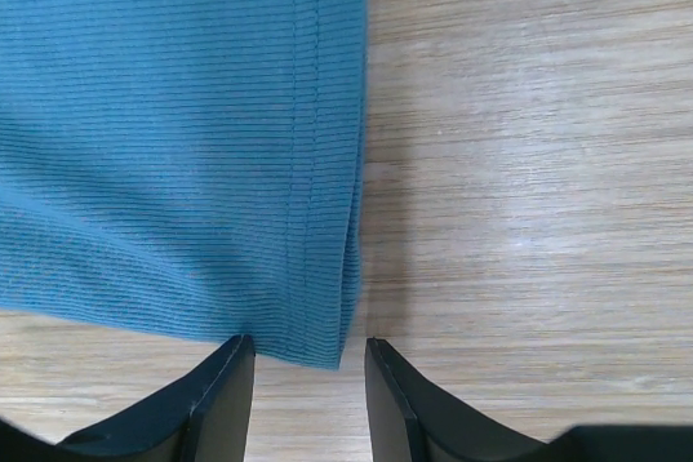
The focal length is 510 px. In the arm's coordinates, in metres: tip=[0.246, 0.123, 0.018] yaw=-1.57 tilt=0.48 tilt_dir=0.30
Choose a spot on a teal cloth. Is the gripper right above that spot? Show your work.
Teal cloth: at (130, 152)
Going straight down, the gripper lands at: (306, 349)
Error right in the picture ≈ -0.047 m
Error up in the picture ≈ 0.055 m
Picture right, in the arm's axes = (cos(yaw), sin(yaw)) = (cos(-1.57), sin(-1.57)) = (0.001, -1.000)
Picture up, in the arm's axes = (-sin(yaw), cos(yaw)) = (1.000, 0.001)
Move = error right × picture right + error up × picture up = -0.047 × (0.001, -1.000) + 0.055 × (1.000, 0.001) = (0.055, 0.047) m
New position = tip + move = (0.246, 0.123) + (0.055, 0.047) = (0.301, 0.170) m
Length of the move = √(0.055² + 0.047²) = 0.072 m
Lined up (within 0.02 m)? 0.072 ≥ 0.02, so no
